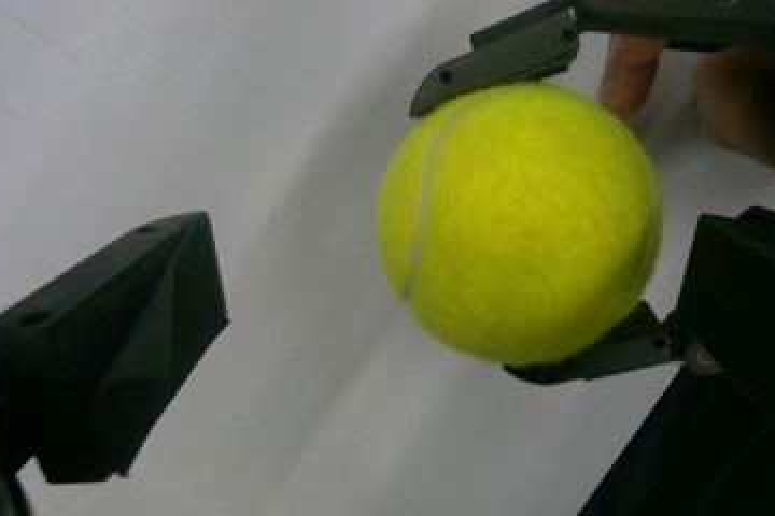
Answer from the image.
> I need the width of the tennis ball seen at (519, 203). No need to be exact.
0.06 m
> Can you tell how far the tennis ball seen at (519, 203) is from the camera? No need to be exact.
0.09 m
